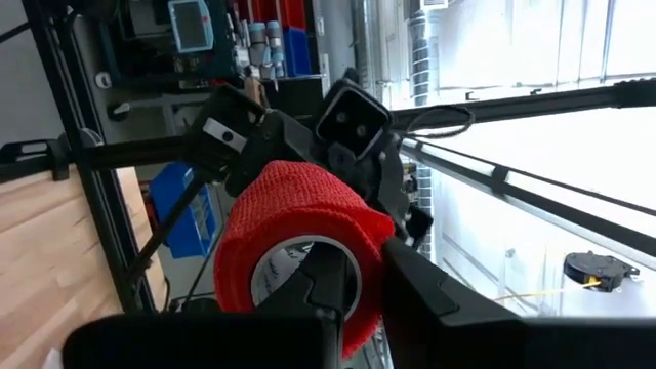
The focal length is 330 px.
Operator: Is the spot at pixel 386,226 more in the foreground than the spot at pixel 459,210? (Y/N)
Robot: Y
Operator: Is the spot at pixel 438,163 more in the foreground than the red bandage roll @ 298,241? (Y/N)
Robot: N
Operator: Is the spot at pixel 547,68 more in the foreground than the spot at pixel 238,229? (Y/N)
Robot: N
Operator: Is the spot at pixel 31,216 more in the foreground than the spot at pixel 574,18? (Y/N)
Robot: Y
